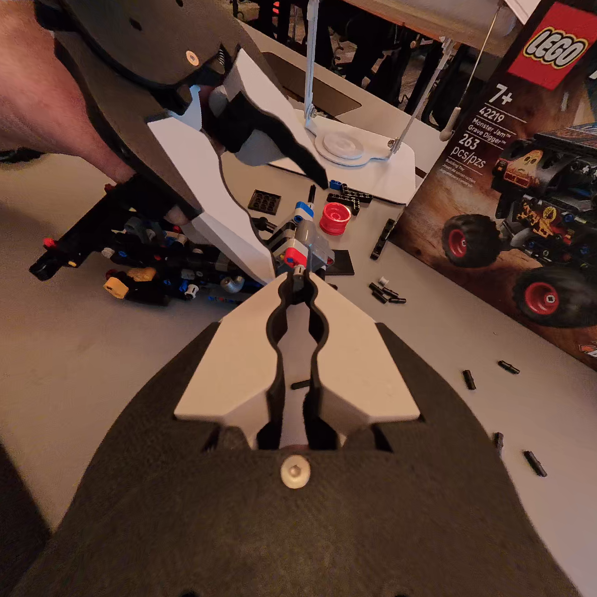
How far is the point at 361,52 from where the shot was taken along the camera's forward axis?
5.540 ft

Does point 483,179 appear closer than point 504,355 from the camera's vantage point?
Yes

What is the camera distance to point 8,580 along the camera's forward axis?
0.110 m

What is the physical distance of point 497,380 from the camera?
0.721 ft

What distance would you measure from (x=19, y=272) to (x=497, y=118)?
1.236 feet

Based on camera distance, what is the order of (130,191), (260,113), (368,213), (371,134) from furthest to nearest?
(371,134)
(368,213)
(260,113)
(130,191)

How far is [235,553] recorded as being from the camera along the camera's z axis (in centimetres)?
4.0

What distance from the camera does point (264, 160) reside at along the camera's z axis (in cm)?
19.6

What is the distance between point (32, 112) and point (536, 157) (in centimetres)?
29.5

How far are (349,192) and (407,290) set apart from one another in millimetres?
146

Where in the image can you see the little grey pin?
(298,273)

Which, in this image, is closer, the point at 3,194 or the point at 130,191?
the point at 130,191

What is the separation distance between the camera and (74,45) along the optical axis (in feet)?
0.299

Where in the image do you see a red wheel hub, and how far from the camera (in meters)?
[335, 218], 0.276 meters

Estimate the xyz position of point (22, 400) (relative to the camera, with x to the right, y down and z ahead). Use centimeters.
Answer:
(-17.3, 6.4, 15.7)

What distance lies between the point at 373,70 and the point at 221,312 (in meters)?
2.822

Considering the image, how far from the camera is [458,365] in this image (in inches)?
8.70

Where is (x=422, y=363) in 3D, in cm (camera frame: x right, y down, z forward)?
(3.9, 2.0, 7.8)

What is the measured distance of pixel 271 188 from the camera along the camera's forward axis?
305mm
